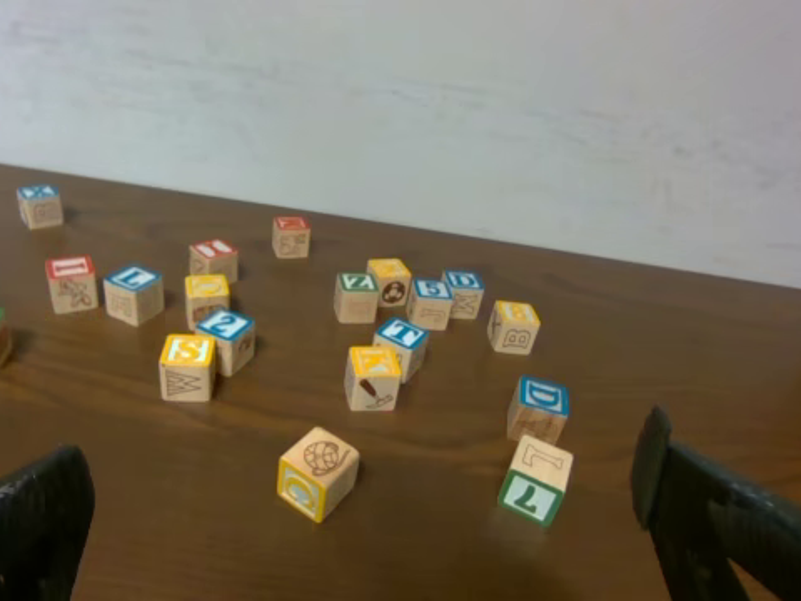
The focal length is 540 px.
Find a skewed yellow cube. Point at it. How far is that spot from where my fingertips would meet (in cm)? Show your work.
Where the fingertips would meet: pixel (358, 496), depth ≈ 9.5 cm
Skewed yellow cube: pixel (319, 461), depth ≈ 27.1 cm
Ahead = object depth - fingertip depth = 27.1 - 9.5 = 17.6 cm
Right of the fingertips ≈ -2.0 cm
Down from the fingertips ≈ 4.7 cm
Total distance = √(ahead² + right² + down²) = √(17.6² + (-2.0)² + 4.7²) = 18.3 cm
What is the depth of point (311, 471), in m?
0.266
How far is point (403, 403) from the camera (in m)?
0.363
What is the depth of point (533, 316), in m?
0.426
